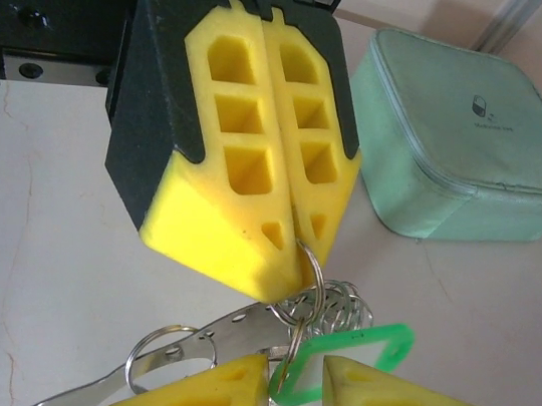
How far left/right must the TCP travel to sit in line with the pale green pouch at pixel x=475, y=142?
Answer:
Right: 17.6cm.
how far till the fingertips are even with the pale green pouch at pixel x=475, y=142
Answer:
Roughly 31.8cm.
